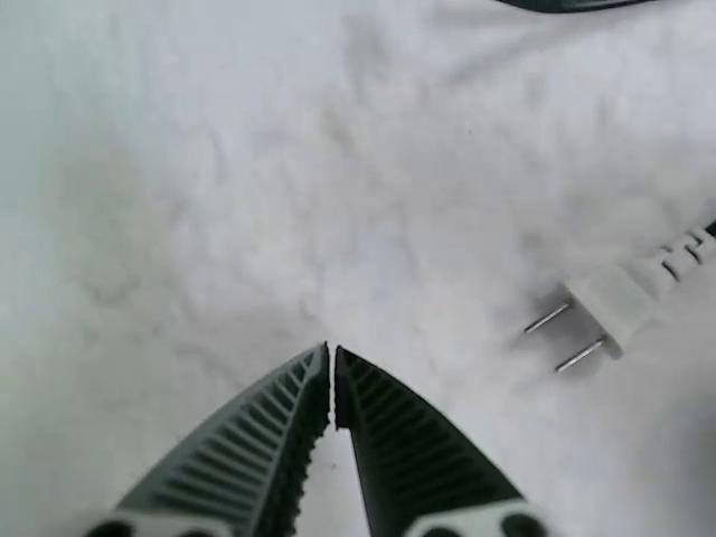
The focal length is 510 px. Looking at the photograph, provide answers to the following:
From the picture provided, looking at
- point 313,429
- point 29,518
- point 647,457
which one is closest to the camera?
point 313,429

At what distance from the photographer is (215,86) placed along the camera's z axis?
5.62 inches

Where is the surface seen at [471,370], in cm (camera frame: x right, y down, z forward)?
(3.3, 2.9, 13.7)

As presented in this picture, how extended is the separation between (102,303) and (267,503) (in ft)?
0.32

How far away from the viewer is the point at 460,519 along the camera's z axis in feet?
0.26

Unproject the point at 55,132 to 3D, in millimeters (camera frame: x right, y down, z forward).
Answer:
(-87, -39, 153)

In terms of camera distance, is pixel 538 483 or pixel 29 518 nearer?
pixel 538 483

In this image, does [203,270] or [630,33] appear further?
[203,270]

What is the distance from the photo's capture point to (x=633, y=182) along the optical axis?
0.415ft

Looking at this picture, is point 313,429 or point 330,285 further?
point 330,285

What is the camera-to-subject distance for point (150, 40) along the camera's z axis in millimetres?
145

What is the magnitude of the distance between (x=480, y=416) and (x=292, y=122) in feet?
0.31

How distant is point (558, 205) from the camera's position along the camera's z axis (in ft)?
0.43

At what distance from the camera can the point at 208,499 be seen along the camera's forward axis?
0.268ft

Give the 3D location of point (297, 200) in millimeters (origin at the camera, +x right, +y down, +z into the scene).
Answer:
(-14, -17, 142)

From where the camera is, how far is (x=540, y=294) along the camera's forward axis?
0.435 ft

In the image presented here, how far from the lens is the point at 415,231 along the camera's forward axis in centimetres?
13.7

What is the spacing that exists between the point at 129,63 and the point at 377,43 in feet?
0.23

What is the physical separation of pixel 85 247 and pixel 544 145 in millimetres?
134

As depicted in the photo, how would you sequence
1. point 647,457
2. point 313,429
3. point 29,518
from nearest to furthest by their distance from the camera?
point 313,429 → point 647,457 → point 29,518

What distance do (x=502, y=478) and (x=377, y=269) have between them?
65 mm

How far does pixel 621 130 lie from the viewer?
126 millimetres

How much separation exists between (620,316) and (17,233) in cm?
17.5
